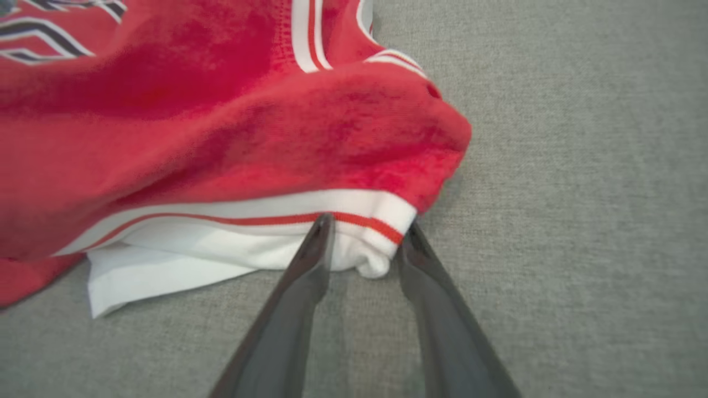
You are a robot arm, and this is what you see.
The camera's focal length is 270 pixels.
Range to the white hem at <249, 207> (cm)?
About 10.5 centimetres from the camera.
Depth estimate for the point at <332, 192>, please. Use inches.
It's about 4.0 inches away.
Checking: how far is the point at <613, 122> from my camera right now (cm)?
The point at <613, 122> sits about 10.8 centimetres away.
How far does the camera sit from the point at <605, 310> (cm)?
The depth is 8.1 centimetres.
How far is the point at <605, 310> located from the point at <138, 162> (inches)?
Straight line: 6.2 inches.
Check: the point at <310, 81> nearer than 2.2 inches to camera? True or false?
False
